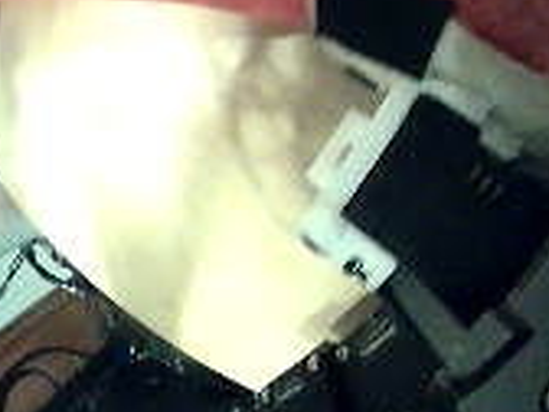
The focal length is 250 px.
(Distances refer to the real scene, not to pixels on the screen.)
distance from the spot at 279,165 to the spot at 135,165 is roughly 63 millimetres
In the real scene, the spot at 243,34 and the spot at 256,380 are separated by 182 millimetres, point to point.
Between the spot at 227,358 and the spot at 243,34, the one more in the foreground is the spot at 243,34.
